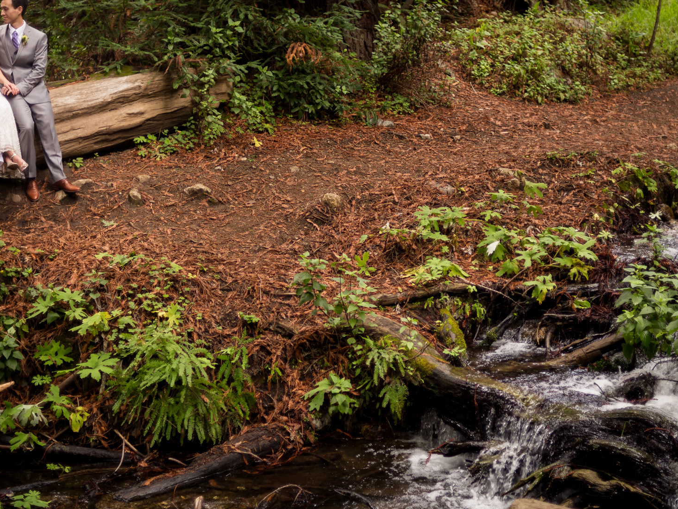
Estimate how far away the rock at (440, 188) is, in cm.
639.8
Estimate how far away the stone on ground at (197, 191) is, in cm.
624.2
